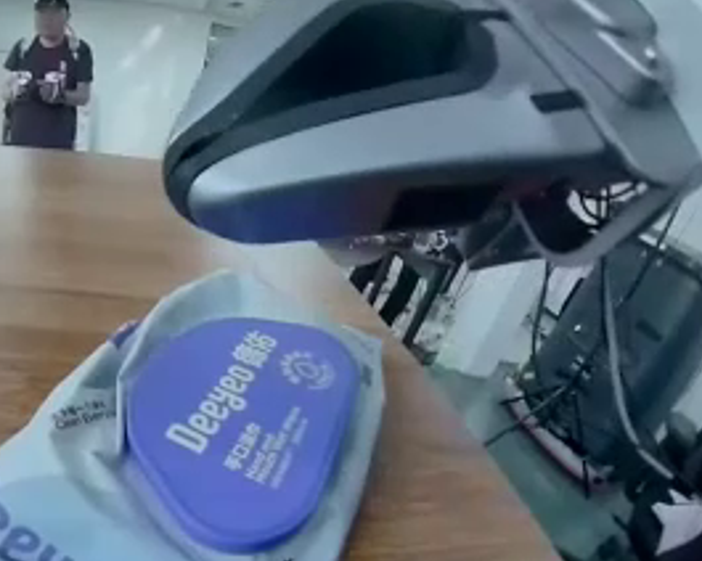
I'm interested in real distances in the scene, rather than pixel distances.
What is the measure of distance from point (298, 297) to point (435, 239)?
1.72 metres

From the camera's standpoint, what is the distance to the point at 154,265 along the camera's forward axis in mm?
291

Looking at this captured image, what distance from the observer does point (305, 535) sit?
0.11 metres

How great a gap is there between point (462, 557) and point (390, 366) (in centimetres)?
13.9

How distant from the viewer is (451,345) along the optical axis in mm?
2321

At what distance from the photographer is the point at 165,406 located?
0.12 meters

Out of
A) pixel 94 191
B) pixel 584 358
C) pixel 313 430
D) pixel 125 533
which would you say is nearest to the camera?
pixel 125 533

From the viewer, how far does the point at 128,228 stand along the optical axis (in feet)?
1.17

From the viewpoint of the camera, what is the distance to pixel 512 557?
0.14 metres

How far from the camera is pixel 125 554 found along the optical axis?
0.08 meters

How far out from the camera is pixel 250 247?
40.3 centimetres

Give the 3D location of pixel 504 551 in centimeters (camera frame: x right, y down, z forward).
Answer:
(7.2, 11.1, 14.6)

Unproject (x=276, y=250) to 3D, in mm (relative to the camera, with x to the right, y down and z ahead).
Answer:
(-76, -33, 420)

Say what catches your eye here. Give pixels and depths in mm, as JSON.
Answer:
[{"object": "pale pouch", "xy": [30, 551], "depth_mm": 71}, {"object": "blue oval lid", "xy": [239, 435], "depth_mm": 121}]

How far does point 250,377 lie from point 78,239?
0.26m

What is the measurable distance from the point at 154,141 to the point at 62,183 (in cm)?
555.5

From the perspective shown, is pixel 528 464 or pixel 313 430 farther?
pixel 528 464

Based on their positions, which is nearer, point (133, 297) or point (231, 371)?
point (231, 371)
